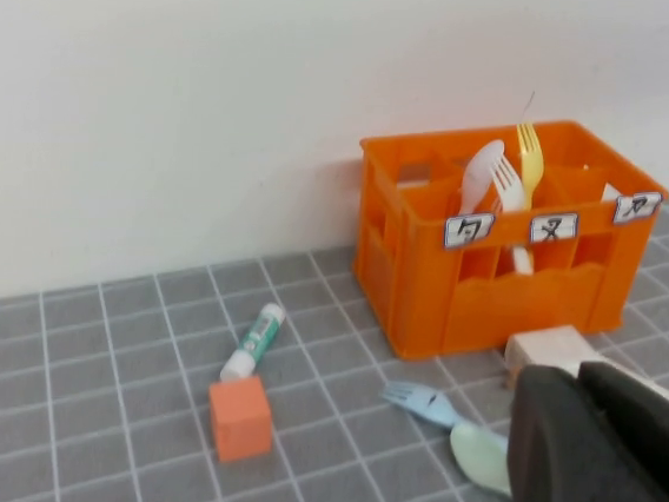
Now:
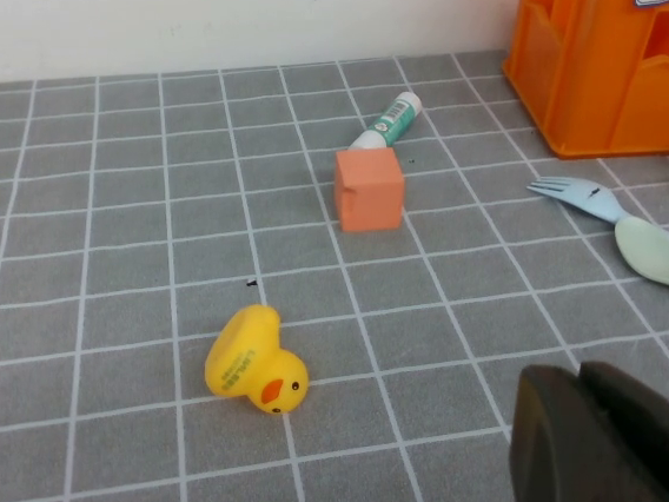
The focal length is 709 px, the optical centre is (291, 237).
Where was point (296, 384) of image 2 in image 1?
out of view
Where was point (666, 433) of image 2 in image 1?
on the gripper
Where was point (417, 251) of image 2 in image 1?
[287, 475]
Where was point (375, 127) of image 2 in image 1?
[244, 346]
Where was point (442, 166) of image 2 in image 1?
[305, 377]
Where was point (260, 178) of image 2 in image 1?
[142, 406]
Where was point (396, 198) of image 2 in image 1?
[264, 427]
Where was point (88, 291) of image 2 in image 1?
out of view
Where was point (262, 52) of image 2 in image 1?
[138, 264]
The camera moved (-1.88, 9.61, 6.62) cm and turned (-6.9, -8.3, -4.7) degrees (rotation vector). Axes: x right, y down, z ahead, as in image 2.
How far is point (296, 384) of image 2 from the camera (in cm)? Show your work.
In image 1: out of view, so can't triangulate
Estimated depth ≈ 33.3 cm
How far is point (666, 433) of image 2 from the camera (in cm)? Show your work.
In image 1: it moves with the camera, so can't triangulate
Estimated depth ≈ 8.8 cm
